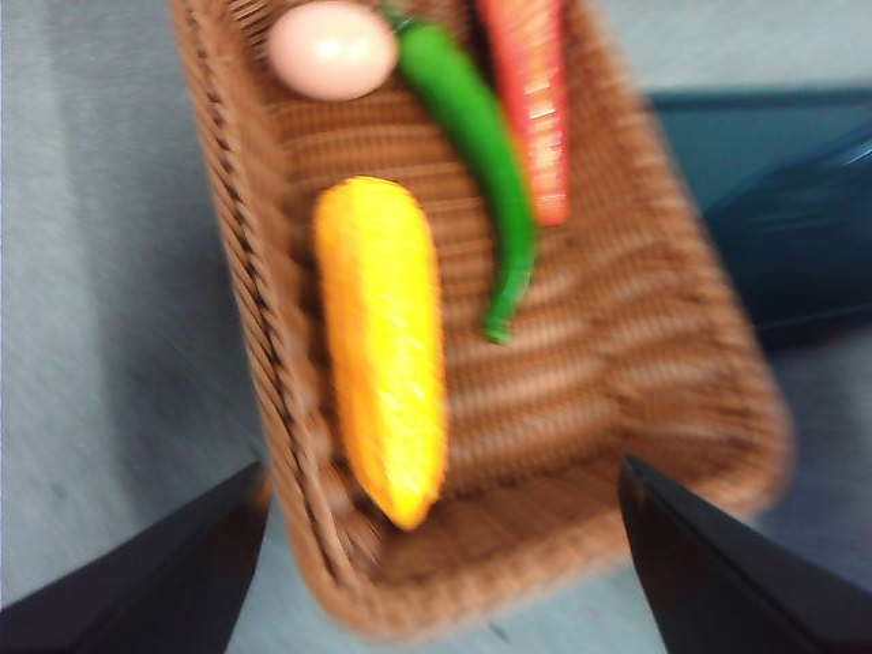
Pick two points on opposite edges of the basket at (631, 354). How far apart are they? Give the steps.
True size ≈ 19.6 cm
Opposite edges: (244, 329), (700, 231)
Size in the image = sqrt((700 - 244)^2 + (329 - 231)^2) = 466 px
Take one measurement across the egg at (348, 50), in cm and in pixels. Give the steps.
True size ≈ 6.0 cm
Opposite edges: (267, 50), (397, 50)
Size in the image = 397 - 267 = 130 px
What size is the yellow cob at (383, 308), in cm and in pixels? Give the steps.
True size ≈ 14.0 cm
Opposite edges: (365, 177), (413, 528)
Size in the image = sqrt((413 - 365)^2 + (528 - 177)^2) = 354 px
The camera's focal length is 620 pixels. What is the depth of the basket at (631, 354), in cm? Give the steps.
Depth = focal length * true size / size in the image = 620 * 19.6 / 466 = 26.1 cm
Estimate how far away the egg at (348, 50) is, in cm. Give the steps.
Depth = focal length * true size / size in the image = 620 * 6.0 / 130 = 28.6 cm
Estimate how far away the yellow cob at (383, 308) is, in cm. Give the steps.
Depth = focal length * true size / size in the image = 620 * 14.0 / 354 = 24.5 cm
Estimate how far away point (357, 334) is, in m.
0.235
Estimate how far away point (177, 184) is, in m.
0.289
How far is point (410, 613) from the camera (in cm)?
19.3
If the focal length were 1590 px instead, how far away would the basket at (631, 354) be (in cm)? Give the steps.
Depth = focal length * true size / size in the image = 1590 * 19.6 / 466 = 66.9 cm
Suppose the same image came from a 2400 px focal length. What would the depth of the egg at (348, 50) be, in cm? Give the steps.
Depth = focal length * true size / size in the image = 2400 * 6.0 / 130 = 110.8 cm
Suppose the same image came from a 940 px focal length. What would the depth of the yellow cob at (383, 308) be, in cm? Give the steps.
Depth = focal length * true size / size in the image = 940 * 14.0 / 354 = 37.2 cm
